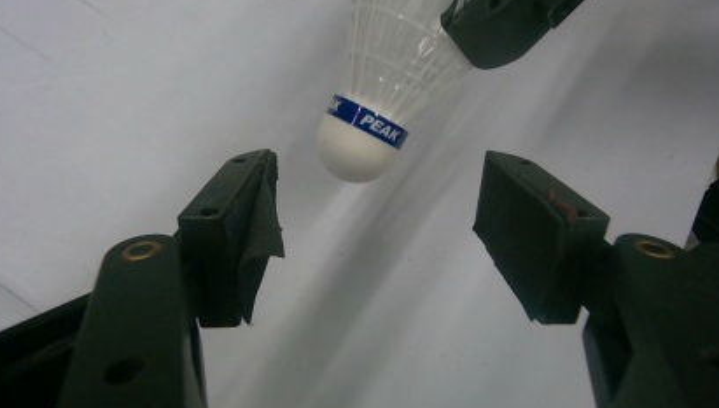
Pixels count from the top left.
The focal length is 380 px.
the surface at <244, 209> z-depth	81 mm
3D distance between the surface at <142, 359> and the surface at <168, 242>	28 mm
depth at the surface at <37, 146>	152 mm
lens-to-surface at <551, 296> distance	80 mm
estimated 3D distance, the surface at <551, 296> to the surface at <37, 146>	191 mm
